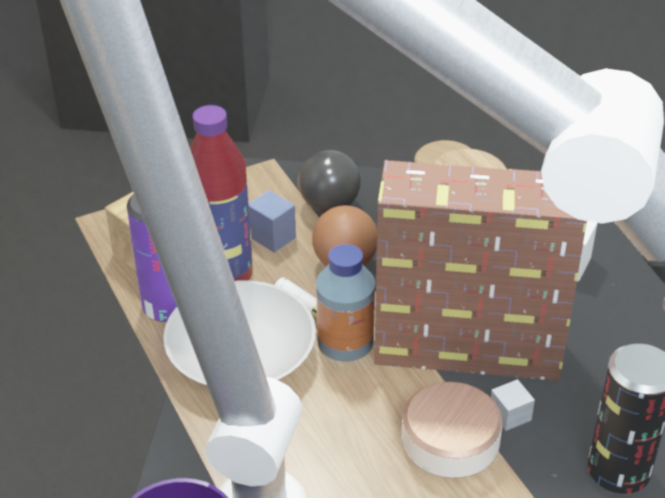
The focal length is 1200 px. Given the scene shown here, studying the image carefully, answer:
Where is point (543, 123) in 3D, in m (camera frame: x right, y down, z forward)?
(0.107, -0.064, 0.608)

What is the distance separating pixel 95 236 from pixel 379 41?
1768mm

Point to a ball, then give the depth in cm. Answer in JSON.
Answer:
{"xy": [328, 180], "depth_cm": 123.7}

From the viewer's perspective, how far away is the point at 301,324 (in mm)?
1131

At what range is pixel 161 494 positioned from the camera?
35.30 inches

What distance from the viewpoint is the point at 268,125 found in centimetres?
265.4

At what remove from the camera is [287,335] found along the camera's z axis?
1.135 metres

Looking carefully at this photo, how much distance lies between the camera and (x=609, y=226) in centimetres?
126.5

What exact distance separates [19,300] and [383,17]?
1.760 metres

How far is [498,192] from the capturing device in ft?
3.265

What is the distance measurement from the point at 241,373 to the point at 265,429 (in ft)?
0.187

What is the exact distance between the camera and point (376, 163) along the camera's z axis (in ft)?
8.353

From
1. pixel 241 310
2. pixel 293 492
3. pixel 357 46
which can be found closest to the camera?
pixel 241 310

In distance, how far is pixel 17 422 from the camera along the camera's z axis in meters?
2.011

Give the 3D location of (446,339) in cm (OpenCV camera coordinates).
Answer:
(10.3, 8.1, 108.0)

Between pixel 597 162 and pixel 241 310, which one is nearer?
pixel 597 162

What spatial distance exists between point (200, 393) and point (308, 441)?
0.374 feet

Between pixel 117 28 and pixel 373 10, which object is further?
pixel 117 28
